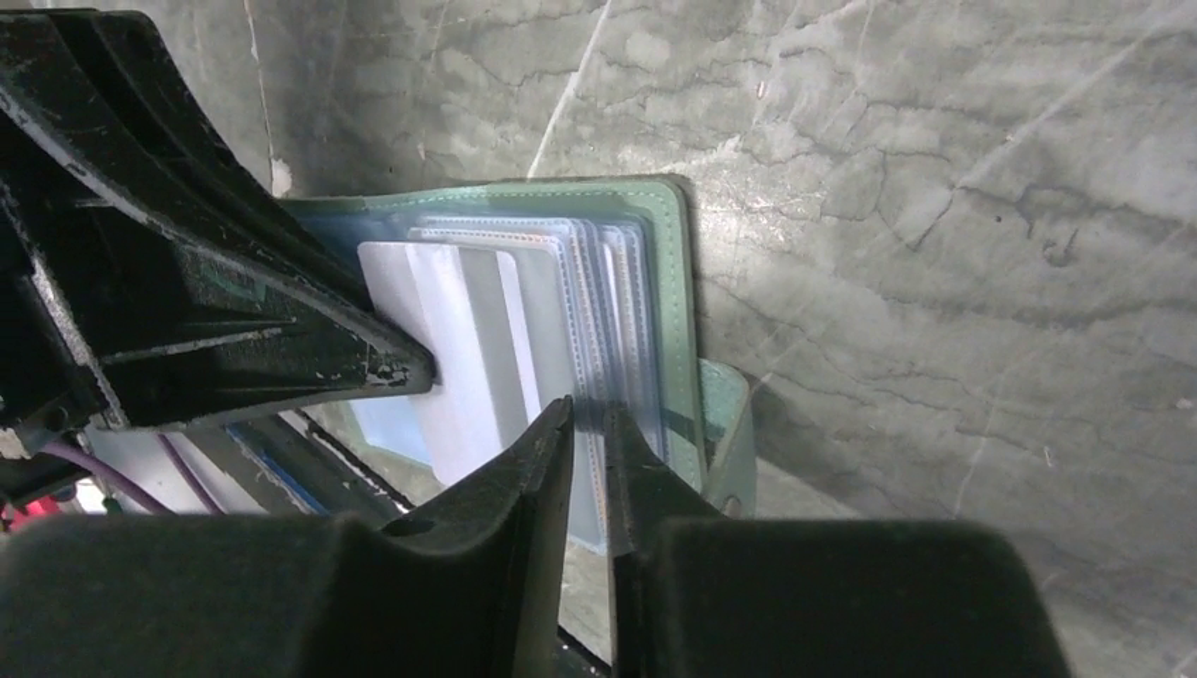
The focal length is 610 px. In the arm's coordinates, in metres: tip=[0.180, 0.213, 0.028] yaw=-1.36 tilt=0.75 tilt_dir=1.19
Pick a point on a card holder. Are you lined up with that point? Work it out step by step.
Card holder: pixel (686, 311)
Spot straight below the gripper: (629, 382)
Gap right in the image ≈ 0.018 m
Gap up in the image ≈ 0.027 m
Image right, in the arm's axes = (cos(yaw), sin(yaw)) = (cos(-1.36), sin(-1.36)) = (0.209, -0.978)
Image up, in the arm's axes = (-sin(yaw), cos(yaw)) = (0.978, 0.209)
Move = gap right × image right + gap up × image up = 0.018 × (0.209, -0.978) + 0.027 × (0.978, 0.209) = (0.030, -0.012) m
New position = tip + move = (0.180, 0.213) + (0.030, -0.012) = (0.210, 0.201) m
Length of the move = √(0.030² + (-0.012)²) = 0.032 m
Lined up (within 0.02 m)? 0.032 ≥ 0.02, so no
